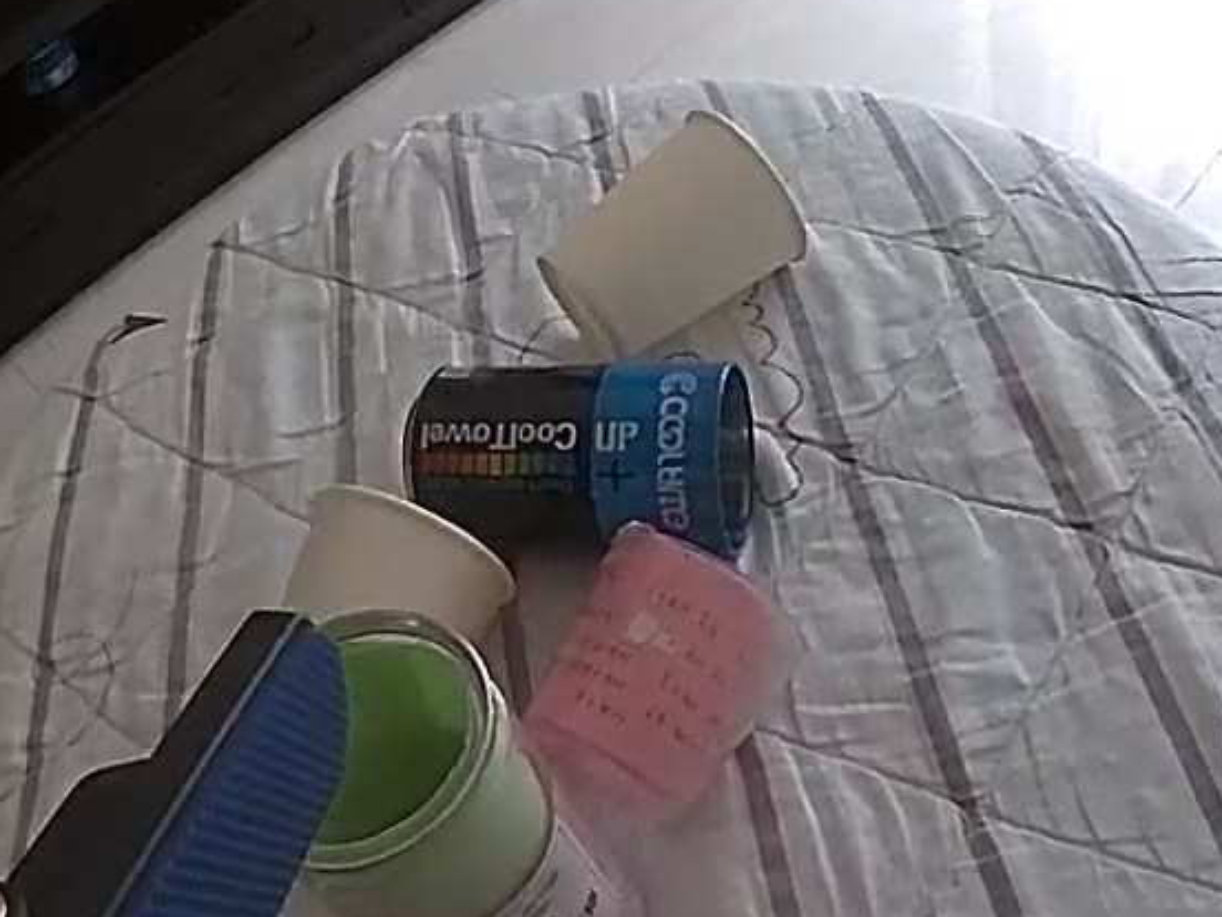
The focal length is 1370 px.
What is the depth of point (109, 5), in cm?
177.3
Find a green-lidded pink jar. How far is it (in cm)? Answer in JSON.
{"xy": [452, 833], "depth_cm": 26.5}
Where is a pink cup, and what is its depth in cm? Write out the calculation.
Position in the image: (656, 672)
Endpoints: (560, 647), (738, 746)
Size in pixels = sqrt((738 - 560)**2 + (746 - 647)**2) = 204 px
Physical size ~ 5.8 cm
Distance = focal length * physical size / size in pixels = 1370 * 5.8 / 204 = 39.0 cm
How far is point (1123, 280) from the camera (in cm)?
52.6
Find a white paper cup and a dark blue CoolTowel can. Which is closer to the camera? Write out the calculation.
White paper cup: pixel (676, 224), depth ~ 51.2 cm
Dark blue CoolTowel can: pixel (587, 448), depth ~ 43.2 cm
Comparison: 43.2 < 51.2
Answer: dark blue CoolTowel can
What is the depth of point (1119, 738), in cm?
38.8
